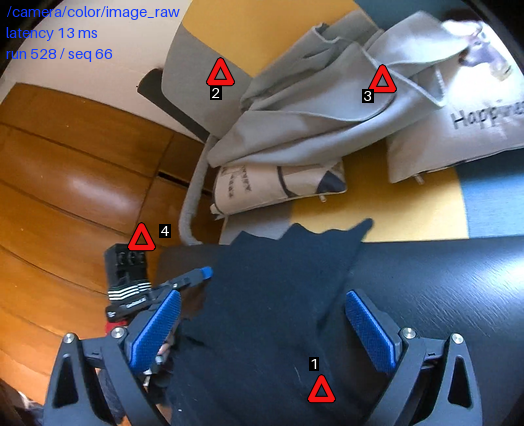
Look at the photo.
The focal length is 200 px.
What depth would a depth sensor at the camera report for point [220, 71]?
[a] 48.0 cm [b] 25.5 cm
a
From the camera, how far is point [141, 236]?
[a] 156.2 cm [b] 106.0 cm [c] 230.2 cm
b
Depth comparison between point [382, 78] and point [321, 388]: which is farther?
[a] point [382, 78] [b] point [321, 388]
a
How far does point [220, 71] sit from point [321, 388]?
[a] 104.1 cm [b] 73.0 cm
b
